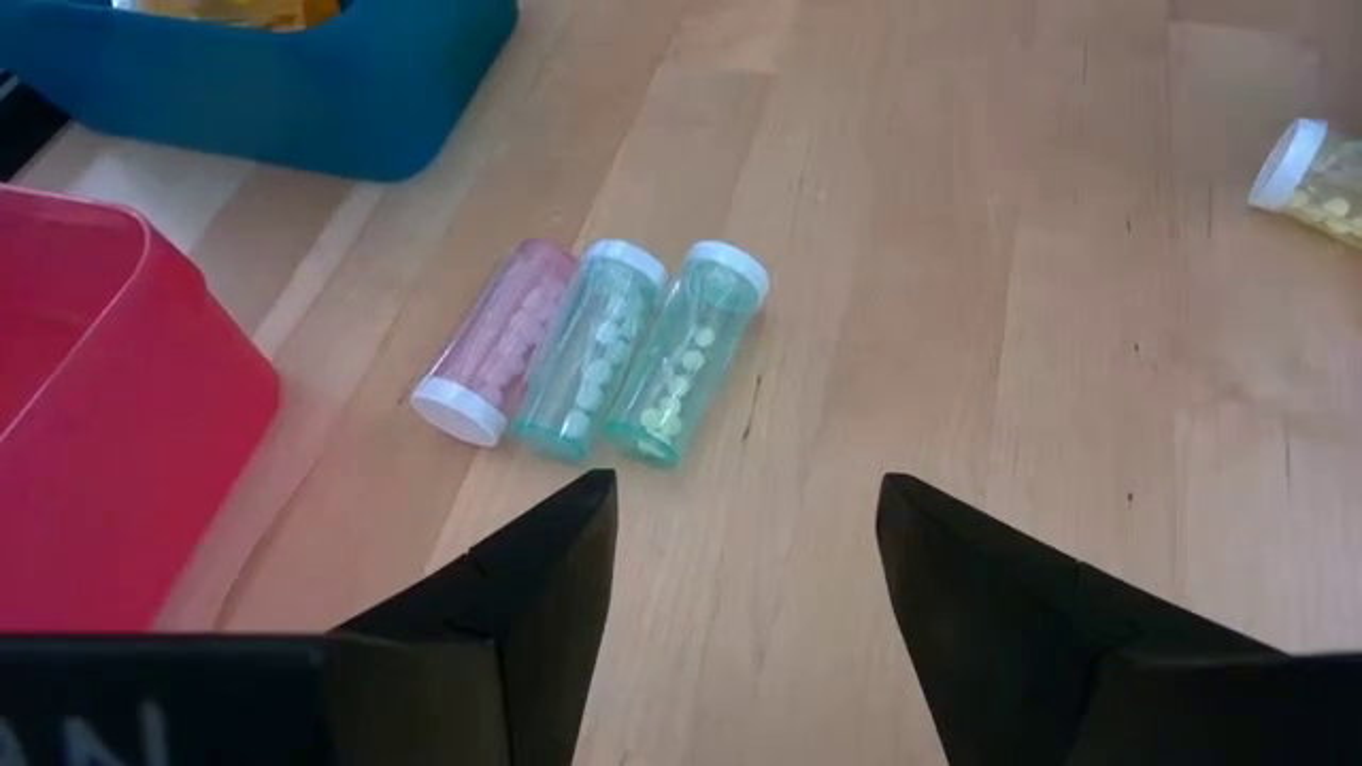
<question>To get the teal-tinted bottle at (x=716, y=296) over to the red plastic bin at (x=139, y=384), would it have to go right or left in the image?
[a] left
[b] right</question>
<answer>[a]</answer>
<question>Toward which side of the frame must the pink bottle at (x=464, y=396) be moved to get to the red plastic bin at (x=139, y=384)? Choose left or right.
[a] right
[b] left</question>
<answer>[b]</answer>
<question>Given that the pale round cap at (x=1303, y=139) won't move, must the teal-tinted bottle at (x=716, y=296) go left or right to reach it?
[a] right
[b] left</question>
<answer>[a]</answer>
<question>Is the teal-tinted bottle at (x=716, y=296) less than 52 millimetres wide?
[a] No
[b] Yes</question>
<answer>[b]</answer>
<question>Up or down: where is the pale round cap at (x=1303, y=139) in the image relative to the red plastic bin at (x=139, y=384)?
[a] down
[b] up</question>
<answer>[b]</answer>
<question>Going by the picture alone, is the pink bottle at (x=464, y=396) up or down from the pale round cap at (x=1303, y=139)? Choose one.
[a] up
[b] down</question>
<answer>[b]</answer>
